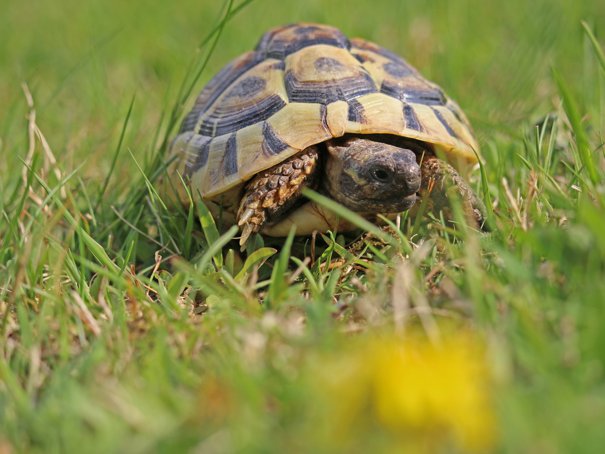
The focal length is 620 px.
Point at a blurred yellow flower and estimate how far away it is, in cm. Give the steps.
Pixel: (436, 388)
Edges: (373, 357), (495, 419)
Size in the image = √((495 − 373)² + (419 − 357)²) = 137 px
Real size ≈ 2.7 cm
Depth = focal length × real size ÷ size in the image = 620 × 2.7 ÷ 137 = 12.2 cm
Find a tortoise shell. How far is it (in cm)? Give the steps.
Pixel: (306, 108)
Edges: (173, 141), (436, 85)
Size in the image = √((436 − 173)² + (141 − 85)²) = 269 px
Real size ≈ 10.3 cm
Depth = focal length × real size ÷ size in the image = 620 × 10.3 ÷ 269 = 23.7 cm
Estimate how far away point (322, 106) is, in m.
0.227
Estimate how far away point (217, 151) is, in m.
0.237
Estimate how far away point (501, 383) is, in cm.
12.7
